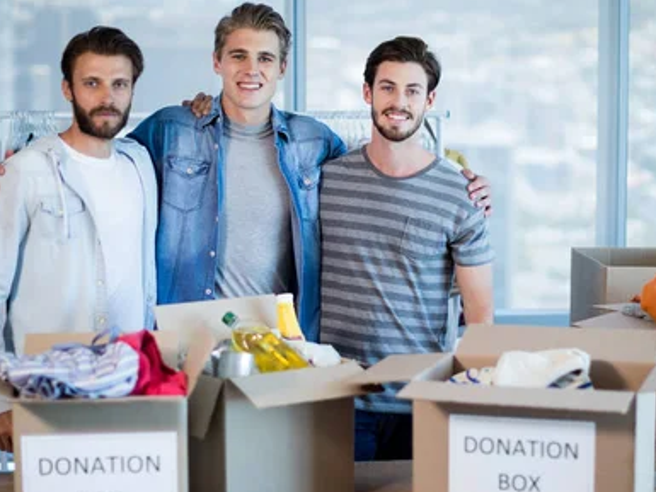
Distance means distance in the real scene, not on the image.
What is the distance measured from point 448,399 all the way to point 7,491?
77 centimetres

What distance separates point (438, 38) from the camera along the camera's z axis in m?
4.09

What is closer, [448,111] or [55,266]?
[55,266]

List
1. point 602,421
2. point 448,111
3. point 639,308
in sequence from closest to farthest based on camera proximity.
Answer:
point 602,421 → point 639,308 → point 448,111

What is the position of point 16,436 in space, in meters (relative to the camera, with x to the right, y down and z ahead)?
(-0.42, 0.26, 1.70)

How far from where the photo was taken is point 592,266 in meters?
2.78

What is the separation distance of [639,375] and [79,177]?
1.30 metres

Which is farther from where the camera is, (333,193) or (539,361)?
(333,193)

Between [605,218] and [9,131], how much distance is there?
1.95 meters

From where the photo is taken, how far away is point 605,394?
66.8 inches

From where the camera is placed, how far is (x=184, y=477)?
171 cm

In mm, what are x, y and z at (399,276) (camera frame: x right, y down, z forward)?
(158, 68, 2724)

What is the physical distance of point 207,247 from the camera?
9.31ft

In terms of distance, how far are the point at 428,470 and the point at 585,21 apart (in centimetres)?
262

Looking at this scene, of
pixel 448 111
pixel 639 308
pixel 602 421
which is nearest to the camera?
pixel 602 421

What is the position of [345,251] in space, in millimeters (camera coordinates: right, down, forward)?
(38, 12, 2780)

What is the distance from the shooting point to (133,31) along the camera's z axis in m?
4.11

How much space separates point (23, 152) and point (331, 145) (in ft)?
2.43

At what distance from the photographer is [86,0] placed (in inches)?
161

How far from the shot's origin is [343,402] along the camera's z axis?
1.94 metres

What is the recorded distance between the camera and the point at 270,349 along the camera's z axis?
198 centimetres

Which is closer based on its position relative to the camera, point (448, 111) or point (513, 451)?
point (513, 451)

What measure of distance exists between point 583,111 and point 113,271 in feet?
6.66
